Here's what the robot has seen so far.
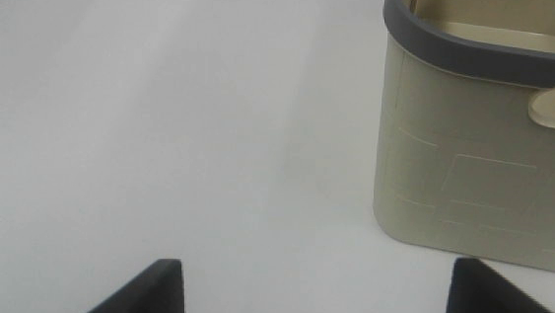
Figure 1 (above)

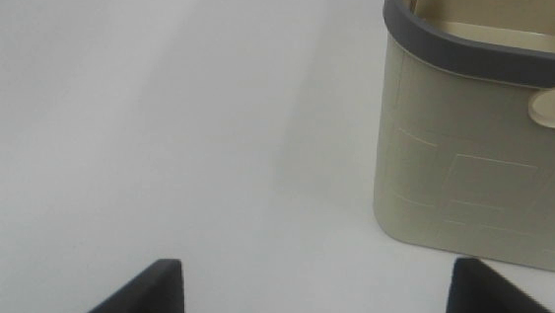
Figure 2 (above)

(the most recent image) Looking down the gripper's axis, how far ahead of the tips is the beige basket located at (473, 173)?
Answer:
18.0 cm.
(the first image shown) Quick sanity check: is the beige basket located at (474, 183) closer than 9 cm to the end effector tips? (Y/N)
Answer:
N.
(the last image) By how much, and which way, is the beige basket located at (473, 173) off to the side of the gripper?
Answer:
10.1 cm right.
